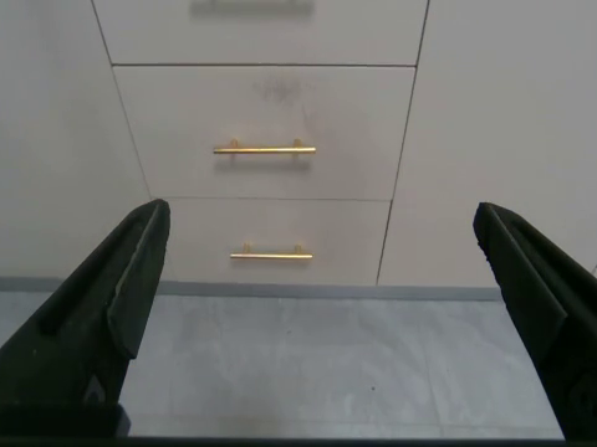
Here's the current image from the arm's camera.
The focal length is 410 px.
Question: Can you measure the spot at pixel (496, 397) to the spot at pixel (586, 104)? I need it in centimetres.
Answer: 49.2 cm.

Question: Can you measure the spot at pixel (433, 294) to the spot at pixel (475, 159)? I need it in centimetres.
Answer: 34.5 cm.

Question: Can you measure the spot at pixel (284, 420) to the spot at pixel (98, 163)? I need it in centimetres.
Answer: 52.8 cm.

Question: Say the depth of the spot at pixel (586, 104). I need it in centimetres.
Answer: 53.0 cm.

